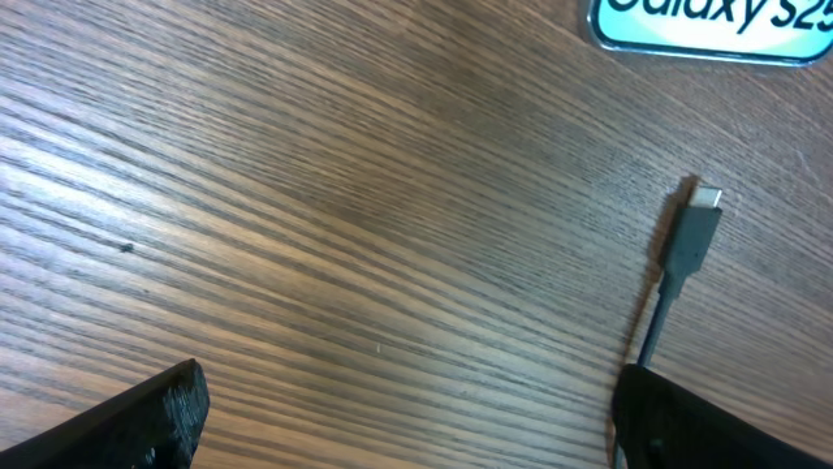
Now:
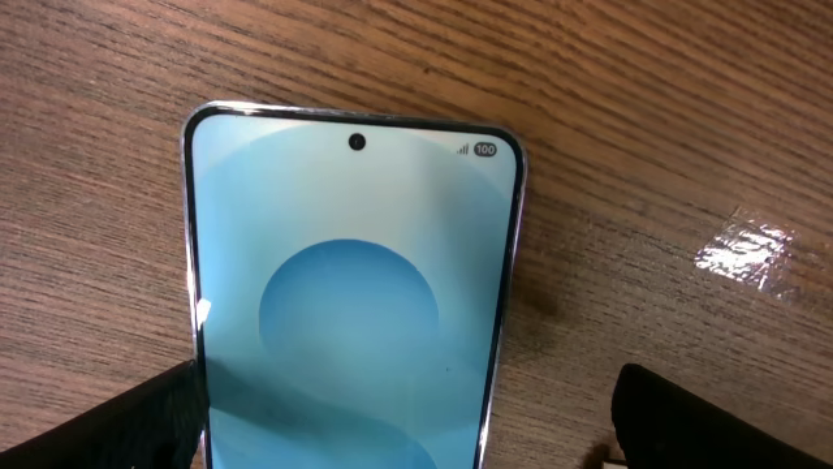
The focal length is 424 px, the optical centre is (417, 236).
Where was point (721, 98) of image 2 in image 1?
out of view
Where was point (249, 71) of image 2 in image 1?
out of view
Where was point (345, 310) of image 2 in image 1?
out of view
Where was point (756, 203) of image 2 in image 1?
out of view
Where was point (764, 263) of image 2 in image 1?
out of view
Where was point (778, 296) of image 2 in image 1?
out of view
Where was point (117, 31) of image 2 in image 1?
out of view
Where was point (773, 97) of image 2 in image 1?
out of view
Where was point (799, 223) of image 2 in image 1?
out of view
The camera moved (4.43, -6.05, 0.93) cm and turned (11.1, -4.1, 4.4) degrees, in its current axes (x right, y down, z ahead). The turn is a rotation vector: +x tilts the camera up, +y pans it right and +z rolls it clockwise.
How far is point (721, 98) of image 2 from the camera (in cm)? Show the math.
Same point in image 1: out of view, so can't triangulate
Depth ≈ 9.6 cm
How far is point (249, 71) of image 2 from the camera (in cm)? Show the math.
Same point in image 1: out of view, so can't triangulate
Depth ≈ 8.8 cm
